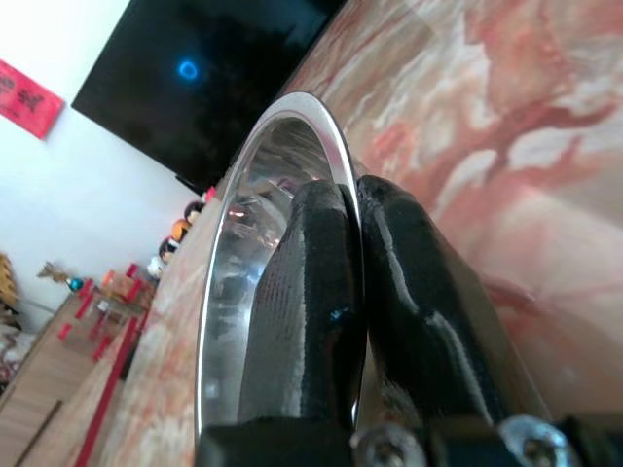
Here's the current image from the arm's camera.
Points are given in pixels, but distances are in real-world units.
Operator: how far the point at <522, 189> from the point at <594, 401>
Reply in plain English.
Robot: The real-world distance between the point at <522, 189> and the point at <594, 401> is approximately 88mm.
Operator: distance camera the point at <419, 75>
Reply in plain English.
Robot: Looking through the camera, the point at <419, 75> is about 346mm away.
Operator: What distance separates the point at <417, 144> from the camera? Reply in plain English.
Robot: From the lens, the point at <417, 144> is about 260mm away.
Operator: closer to camera: the point at <396, 102> or the point at <522, 189>? Reply in plain English.
Robot: Of the point at <396, 102> and the point at <522, 189>, the one in front from the camera's view is the point at <522, 189>.
Operator: What's the depth to the point at <439, 200>? Reply in plain English.
Robot: The z-distance from the camera to the point at <439, 200> is 200mm.
Operator: Depth order question: does the point at <594, 33> come after the point at <594, 401> going away from the camera?
Robot: yes
Operator: Measure how far the point at <417, 144> and the point at <396, 102> are from each other. Reply in plain English.
Robot: Between the point at <417, 144> and the point at <396, 102>, the distance is 106mm.
